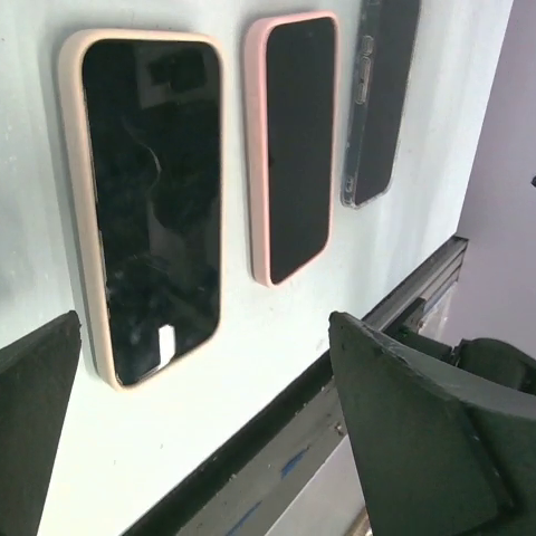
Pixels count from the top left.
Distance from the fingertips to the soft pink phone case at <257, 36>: 0.140 metres.
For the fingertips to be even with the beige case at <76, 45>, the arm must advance 0.066 metres.
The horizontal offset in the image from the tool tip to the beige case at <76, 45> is 0.041 metres left.
